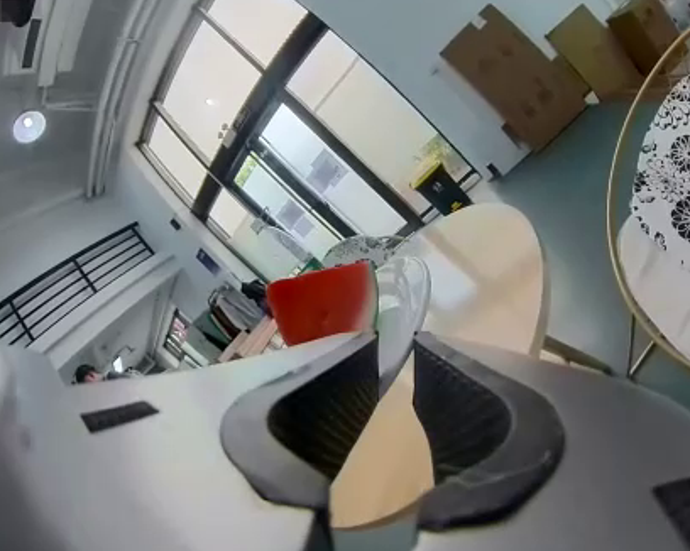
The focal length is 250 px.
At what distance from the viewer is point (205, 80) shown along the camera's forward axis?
2.702 meters

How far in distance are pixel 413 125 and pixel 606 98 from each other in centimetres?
192.7

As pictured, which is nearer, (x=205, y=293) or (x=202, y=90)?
(x=202, y=90)

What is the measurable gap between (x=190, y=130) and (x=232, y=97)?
3.241ft

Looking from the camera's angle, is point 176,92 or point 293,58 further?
point 176,92

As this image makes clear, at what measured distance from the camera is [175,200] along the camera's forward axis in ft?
12.443

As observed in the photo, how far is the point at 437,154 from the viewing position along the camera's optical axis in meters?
2.422

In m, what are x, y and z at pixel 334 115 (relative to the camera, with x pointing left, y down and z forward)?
(0.183, -1.776, 2.538)

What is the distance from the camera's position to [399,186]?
2775 mm

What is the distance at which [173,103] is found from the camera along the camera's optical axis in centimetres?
305.9

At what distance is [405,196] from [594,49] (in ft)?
8.242

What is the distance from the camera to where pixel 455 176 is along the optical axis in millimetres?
2493

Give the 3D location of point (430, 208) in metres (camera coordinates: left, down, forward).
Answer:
(-0.995, -0.766, 2.811)

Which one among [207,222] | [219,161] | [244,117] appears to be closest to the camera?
[244,117]

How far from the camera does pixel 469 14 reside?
124.5 centimetres

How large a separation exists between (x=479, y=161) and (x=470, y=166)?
231 millimetres

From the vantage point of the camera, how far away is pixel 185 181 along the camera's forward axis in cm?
374.8

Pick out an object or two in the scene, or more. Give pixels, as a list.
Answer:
- wedge [320, 303]
- pinched plate [398, 296]
